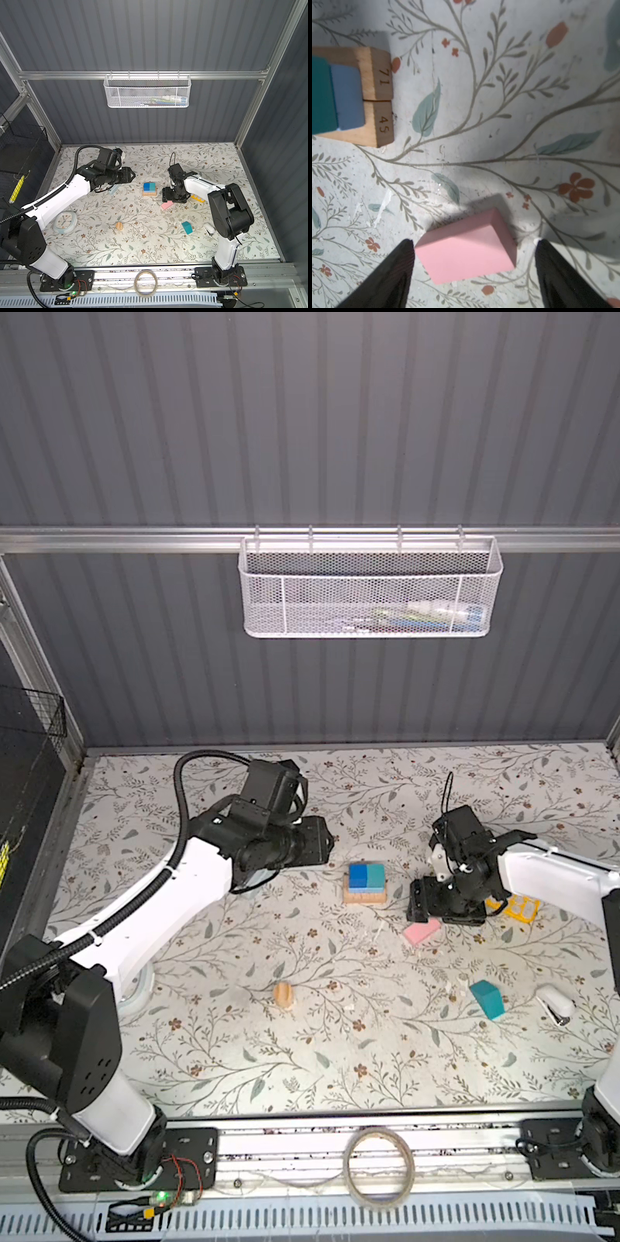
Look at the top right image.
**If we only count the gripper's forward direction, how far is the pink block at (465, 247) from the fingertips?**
6 mm

